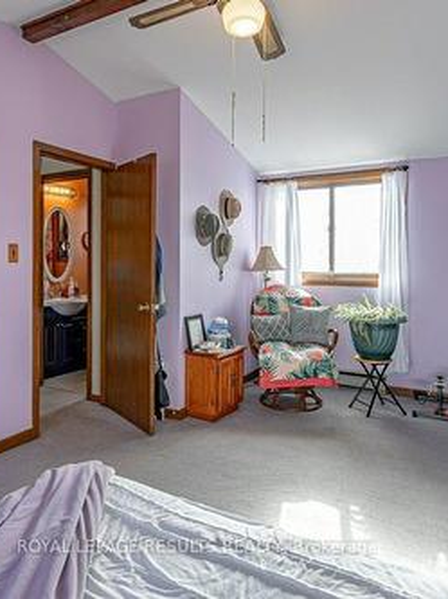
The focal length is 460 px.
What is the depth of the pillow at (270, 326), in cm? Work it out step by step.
Edges: (251, 328), (289, 328)
Real span ≈ 37.5 cm
Apparent span = 289 - 251 = 38 px
Depth = focal length × real span / apparent span = 460 × 37.5 / 38 = 453.9 cm
